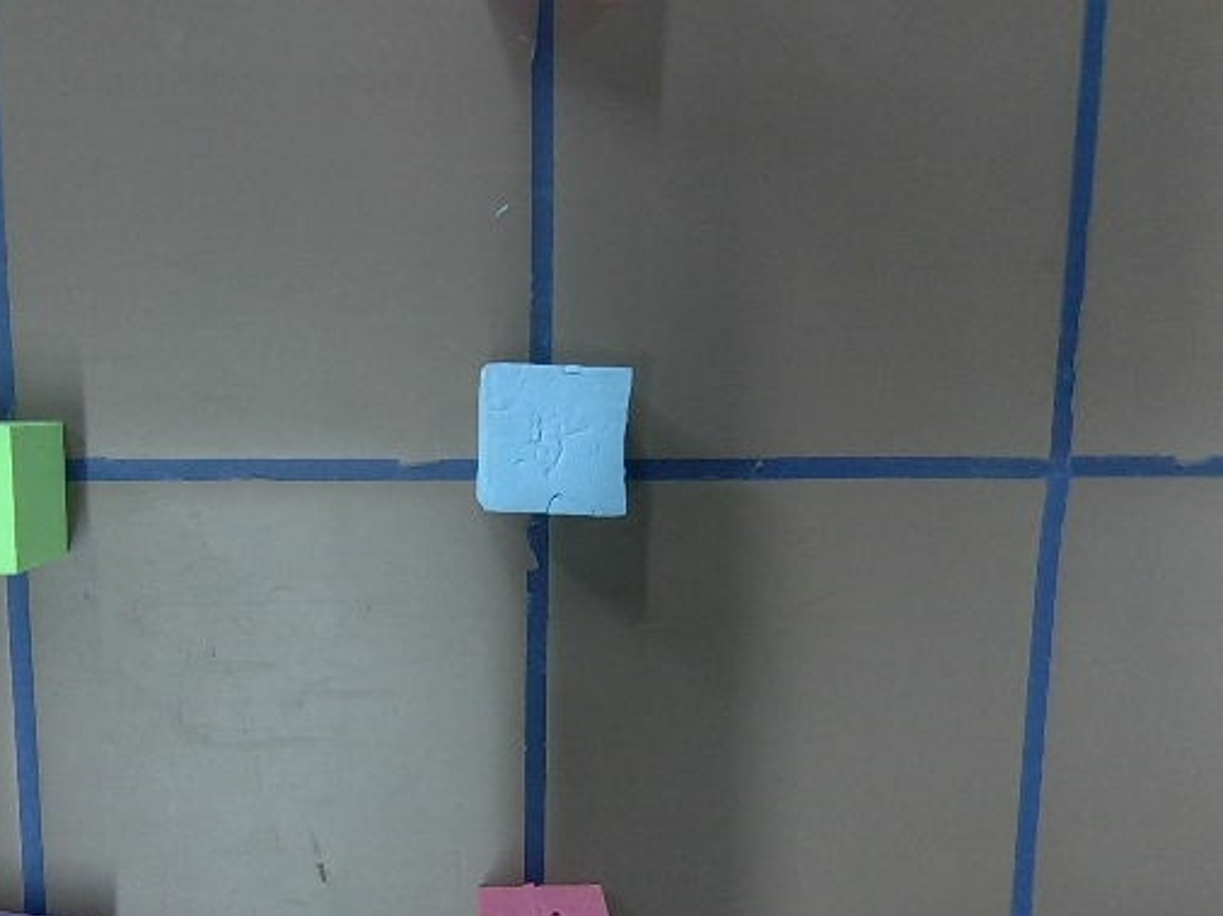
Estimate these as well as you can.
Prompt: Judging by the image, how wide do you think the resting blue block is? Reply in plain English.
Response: About 5.7 cm across.

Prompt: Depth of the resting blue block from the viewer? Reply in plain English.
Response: 45.0 cm.

